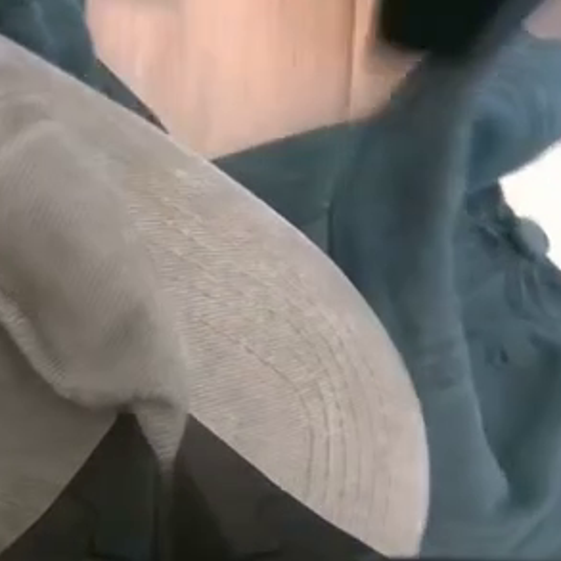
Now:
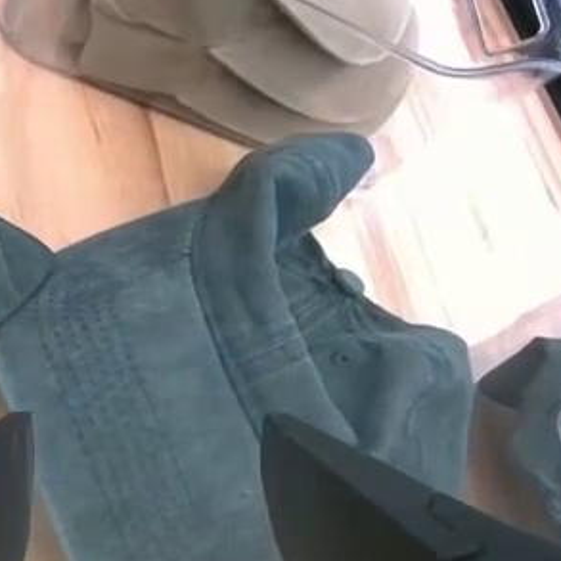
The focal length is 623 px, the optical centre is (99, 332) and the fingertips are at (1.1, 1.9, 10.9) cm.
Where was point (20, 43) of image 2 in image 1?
out of view
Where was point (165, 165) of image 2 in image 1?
[357, 33]
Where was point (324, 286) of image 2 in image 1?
[494, 240]
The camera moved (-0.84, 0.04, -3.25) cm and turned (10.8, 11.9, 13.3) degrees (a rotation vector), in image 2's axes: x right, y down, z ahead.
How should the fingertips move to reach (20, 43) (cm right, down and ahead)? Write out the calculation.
Match in image 1: out of view, so can't triangulate
Depth ≈ 29.4 cm
Right of the camera ≈ -3.8 cm
Down from the camera ≈ -13.8 cm
Offset = (right, down, depth) - fingertips = (-3.8, -13.8, 29.4) - (1.1, 1.9, 10.9) = (-4.9, -15.7, 18.5) cm
Is that point where the fingertips would close? no
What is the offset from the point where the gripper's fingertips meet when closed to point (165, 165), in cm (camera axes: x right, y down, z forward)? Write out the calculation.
Match in image 1: (357, 33)
Lens distortion: small, but the parallax is too slight for a reliable depth
Depth ≈ 30.3 cm
Right of the camera = (x - centre x) * depth / focal length = (165 - 99) * 30.3 / 623 = 3.2 cm
Down from the camera = (y - centre y) * depth / focal length = (165 - 332) * 30.3 / 623 = -8.1 cm
Offset = (right, down, depth) - fingertips = (3.2, -8.1, 30.3) - (1.1, 1.9, 10.9) = (2.1, -10.0, 19.4) cm
Is that point where the fingertips would close? no
